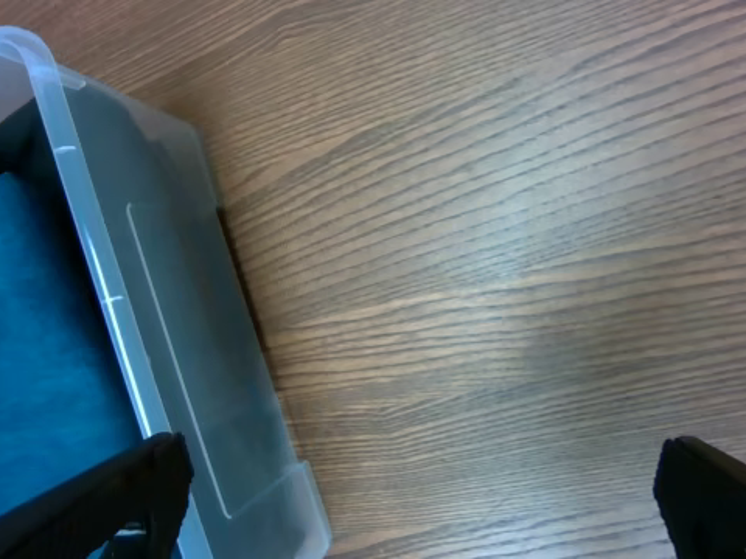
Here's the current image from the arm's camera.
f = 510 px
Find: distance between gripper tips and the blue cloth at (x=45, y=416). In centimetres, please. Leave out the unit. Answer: 27.8
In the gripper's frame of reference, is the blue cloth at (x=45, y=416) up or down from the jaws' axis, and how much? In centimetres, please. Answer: 11.3 down
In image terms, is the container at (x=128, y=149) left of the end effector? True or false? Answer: True.
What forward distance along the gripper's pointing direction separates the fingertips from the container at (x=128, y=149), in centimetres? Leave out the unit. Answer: 23.6
